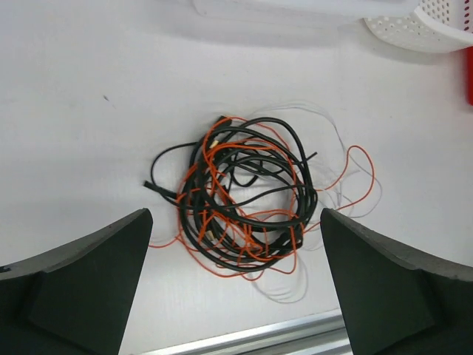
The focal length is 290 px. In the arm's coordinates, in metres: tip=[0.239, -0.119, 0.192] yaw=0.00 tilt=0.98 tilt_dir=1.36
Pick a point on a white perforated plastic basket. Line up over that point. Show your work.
White perforated plastic basket: at (439, 26)
Going straight down, the gripper lands at: (191, 208)
Offset right in the picture ≈ 0.282 m
Offset up in the picture ≈ 0.214 m
Picture right, in the arm's axes = (cos(yaw), sin(yaw)) = (cos(0.00), sin(0.00)) = (1.000, 0.000)
Picture up, in the arm's axes = (-sin(yaw), cos(yaw)) = (0.000, 1.000)
Move = offset right × picture right + offset up × picture up = 0.282 × (1.000, 0.000) + 0.214 × (0.000, 1.000) = (0.282, 0.214) m
New position = tip + move = (0.239, -0.119) + (0.282, 0.214) = (0.521, 0.095) m
Distance to move = √(0.282² + 0.214²) = 0.354 m
Lined up already (within 0.02 m)? 0.354 ≥ 0.02, so no
